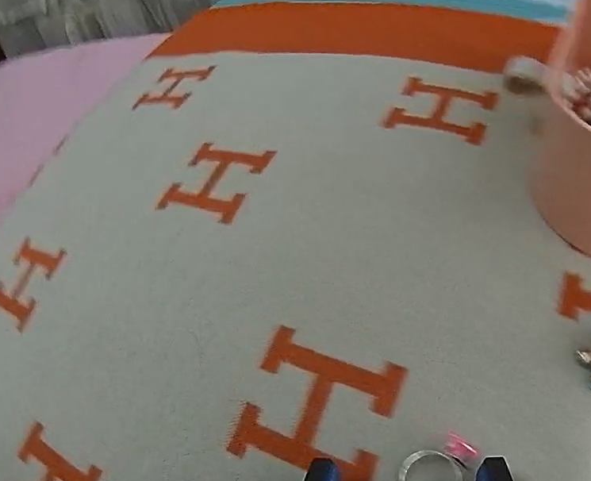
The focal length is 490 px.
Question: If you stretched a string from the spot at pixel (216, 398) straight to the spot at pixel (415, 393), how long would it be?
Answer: 75mm.

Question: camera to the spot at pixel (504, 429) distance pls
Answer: 137mm.

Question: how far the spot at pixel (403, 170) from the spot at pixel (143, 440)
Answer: 163mm.

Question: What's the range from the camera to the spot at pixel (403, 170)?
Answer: 225mm.

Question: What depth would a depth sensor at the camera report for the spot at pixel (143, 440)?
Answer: 174mm.

